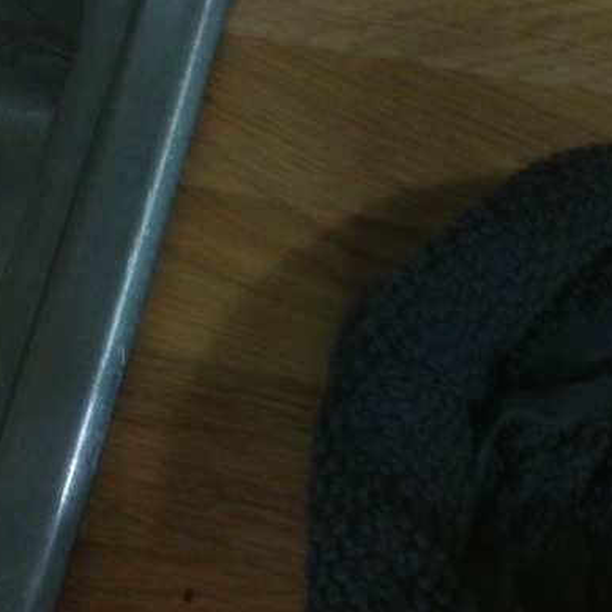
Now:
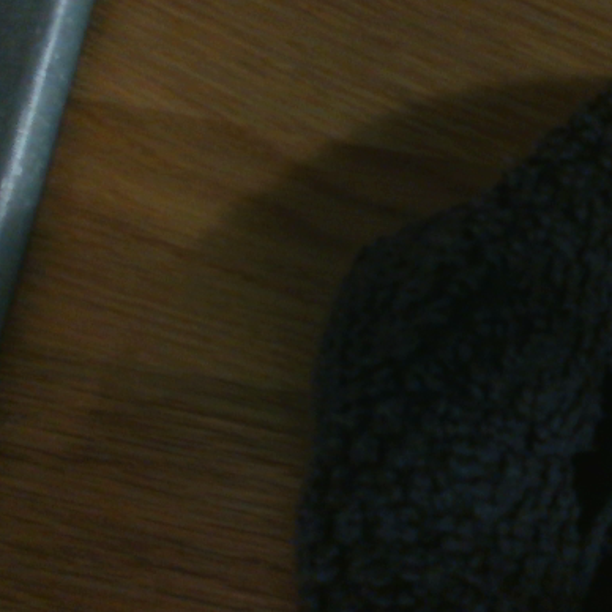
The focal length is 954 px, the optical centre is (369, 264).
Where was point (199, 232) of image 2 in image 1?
[262, 275]
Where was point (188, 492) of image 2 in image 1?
[252, 448]
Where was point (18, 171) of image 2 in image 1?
[145, 232]
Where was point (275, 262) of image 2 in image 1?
[312, 295]
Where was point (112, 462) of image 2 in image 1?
[202, 427]
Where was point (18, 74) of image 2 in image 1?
[146, 171]
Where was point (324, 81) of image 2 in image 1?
[346, 174]
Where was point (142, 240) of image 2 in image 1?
[224, 280]
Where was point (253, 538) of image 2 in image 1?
[295, 479]
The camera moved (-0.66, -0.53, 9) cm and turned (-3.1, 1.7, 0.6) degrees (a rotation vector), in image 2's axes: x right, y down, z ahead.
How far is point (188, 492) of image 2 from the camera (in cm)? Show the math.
Same point in image 1: (252, 448)
Lens distortion: small
Corrected for the turn = (252, 448) rotated by (3.1, -1.7, -0.6) degrees = (226, 397)
Parallax in y = 397 - 492 = -95 px
Pixels from centre = 397 - 264 = 133 px
Depth = (focal length × move down - pixels from centre × move ahead) / parallax = (954 × (-0.53) - 133 × 9) / (-95) = (-505.62 - 1197) / (-95) = -1702.62 / (-95) = 17.9 cm
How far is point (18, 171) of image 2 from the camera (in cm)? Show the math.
Same point in image 1: (145, 232)
Lens distortion: small
Corrected for the turn = (145, 232) rotated by (3.1, -1.7, -0.6) degrees = (114, 182)
Parallax in x = 114 - 18 = 96 px
Pixels from centre = 114 - 369 = -255 px
Depth = (focal length × move right - pixels from centre × move ahead) / parallax = (954 × (-0.66) - (-255) × 9) / 96 = (-629.64 - (-2295)) / 96 = 1665.36 / 96 = 17.3 cm
